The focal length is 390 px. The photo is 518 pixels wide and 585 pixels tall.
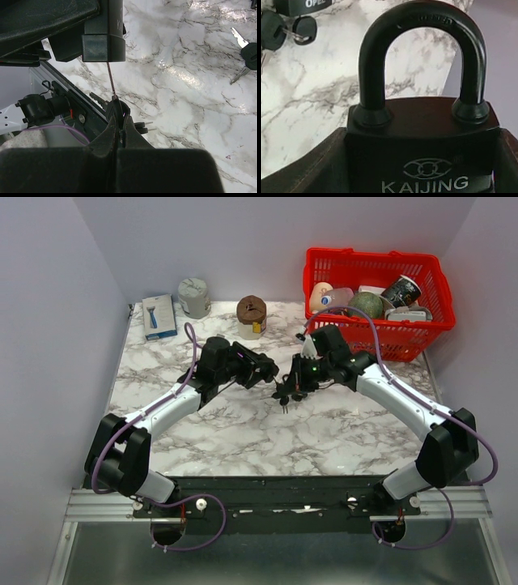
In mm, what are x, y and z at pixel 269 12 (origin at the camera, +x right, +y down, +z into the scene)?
(-86, -61, 290)

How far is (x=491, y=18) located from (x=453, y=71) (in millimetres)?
127

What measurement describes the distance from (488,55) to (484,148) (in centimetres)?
63.6

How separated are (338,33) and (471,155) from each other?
0.914 ft

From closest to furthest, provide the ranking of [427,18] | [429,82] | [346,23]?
[427,18], [346,23], [429,82]

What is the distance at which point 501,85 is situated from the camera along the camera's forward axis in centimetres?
73.0

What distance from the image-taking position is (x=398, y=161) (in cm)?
12.9

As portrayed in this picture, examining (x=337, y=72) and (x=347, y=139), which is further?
(x=337, y=72)

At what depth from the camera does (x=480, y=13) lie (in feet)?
2.41

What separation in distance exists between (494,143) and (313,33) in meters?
0.23

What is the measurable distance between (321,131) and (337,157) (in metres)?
0.31

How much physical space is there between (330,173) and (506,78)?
25.93 inches

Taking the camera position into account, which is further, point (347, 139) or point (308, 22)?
point (308, 22)

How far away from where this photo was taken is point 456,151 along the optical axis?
128 millimetres

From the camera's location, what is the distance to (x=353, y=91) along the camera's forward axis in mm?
451

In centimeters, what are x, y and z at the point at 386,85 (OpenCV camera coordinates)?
(-0.3, -1.5, 52.0)

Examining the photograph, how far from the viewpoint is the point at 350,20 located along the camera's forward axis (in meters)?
0.39

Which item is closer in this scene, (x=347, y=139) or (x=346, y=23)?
(x=347, y=139)

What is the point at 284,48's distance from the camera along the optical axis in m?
0.33

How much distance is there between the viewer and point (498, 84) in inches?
28.80

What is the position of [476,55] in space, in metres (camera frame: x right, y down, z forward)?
(0.028, -0.013, 0.121)

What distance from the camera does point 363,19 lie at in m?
0.41

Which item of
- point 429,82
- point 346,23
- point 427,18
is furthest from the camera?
point 429,82
